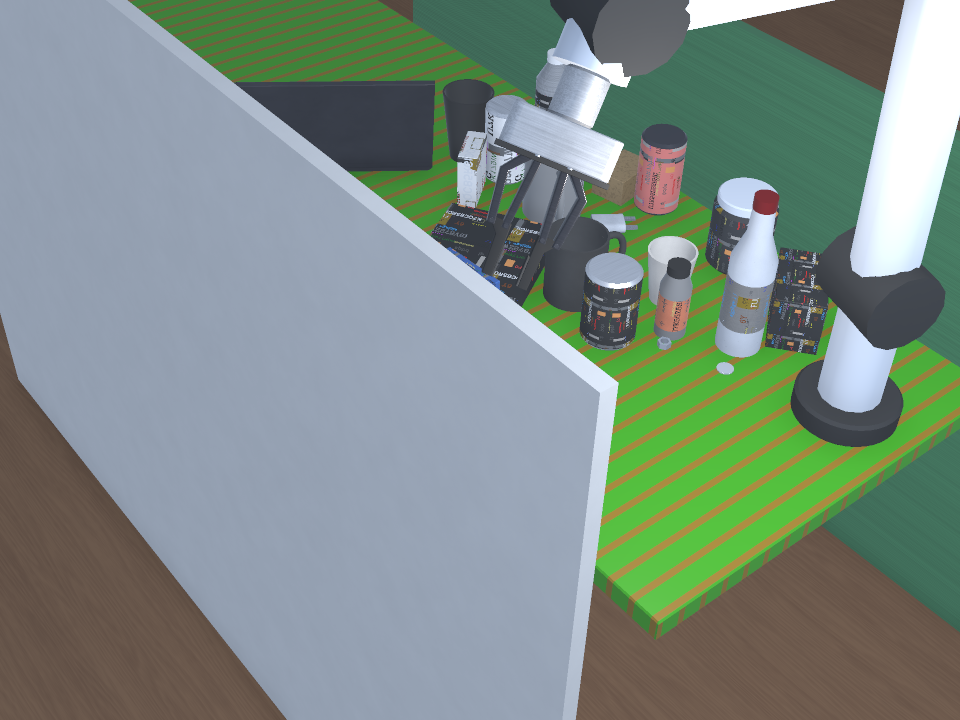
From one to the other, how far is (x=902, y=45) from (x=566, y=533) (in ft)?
1.929

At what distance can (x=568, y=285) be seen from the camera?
1.747 m

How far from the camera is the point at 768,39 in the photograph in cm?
214.4

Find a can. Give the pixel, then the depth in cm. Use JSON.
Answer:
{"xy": [660, 169], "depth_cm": 189.6}

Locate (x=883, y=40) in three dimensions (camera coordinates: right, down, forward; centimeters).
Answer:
(124.3, -98.4, 404.2)

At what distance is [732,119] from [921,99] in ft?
3.214

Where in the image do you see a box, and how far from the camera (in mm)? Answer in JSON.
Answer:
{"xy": [796, 303], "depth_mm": 1674}

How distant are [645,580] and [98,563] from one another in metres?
1.320

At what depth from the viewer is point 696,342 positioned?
1.733 m

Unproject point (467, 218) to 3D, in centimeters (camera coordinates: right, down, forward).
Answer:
(-1.8, -20.4, 189.0)

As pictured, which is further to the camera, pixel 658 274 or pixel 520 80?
pixel 520 80

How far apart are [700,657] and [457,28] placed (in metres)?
1.407

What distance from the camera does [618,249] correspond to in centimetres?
188.6

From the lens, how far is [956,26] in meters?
1.248

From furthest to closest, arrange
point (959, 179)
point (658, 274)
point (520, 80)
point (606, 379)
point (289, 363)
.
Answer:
point (520, 80) > point (959, 179) > point (658, 274) > point (289, 363) > point (606, 379)

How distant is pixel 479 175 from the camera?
6.372ft

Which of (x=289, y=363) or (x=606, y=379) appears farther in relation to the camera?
(x=289, y=363)

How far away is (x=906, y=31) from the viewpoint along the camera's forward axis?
1.282 metres

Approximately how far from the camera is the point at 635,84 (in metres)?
2.434
